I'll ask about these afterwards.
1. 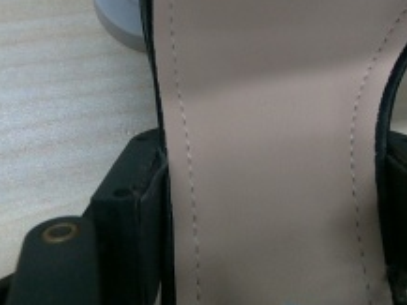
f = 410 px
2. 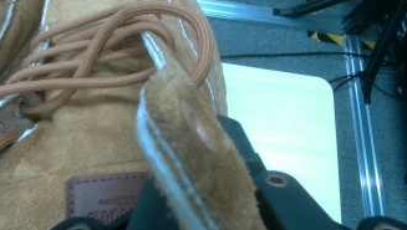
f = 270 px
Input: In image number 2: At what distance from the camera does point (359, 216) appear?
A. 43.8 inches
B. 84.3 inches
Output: A.
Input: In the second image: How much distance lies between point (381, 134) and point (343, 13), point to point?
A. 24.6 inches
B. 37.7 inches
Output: A.
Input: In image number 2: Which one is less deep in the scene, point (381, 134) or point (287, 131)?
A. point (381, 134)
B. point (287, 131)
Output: B.
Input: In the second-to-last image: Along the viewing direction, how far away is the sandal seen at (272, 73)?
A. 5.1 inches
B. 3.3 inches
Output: B.
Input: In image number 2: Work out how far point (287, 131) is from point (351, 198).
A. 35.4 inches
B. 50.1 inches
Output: A.
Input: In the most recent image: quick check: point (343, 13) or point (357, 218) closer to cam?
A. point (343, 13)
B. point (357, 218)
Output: B.
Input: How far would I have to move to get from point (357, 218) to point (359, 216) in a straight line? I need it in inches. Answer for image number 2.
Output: 0.3 inches
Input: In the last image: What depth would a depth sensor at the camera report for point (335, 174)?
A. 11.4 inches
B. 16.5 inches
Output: B.
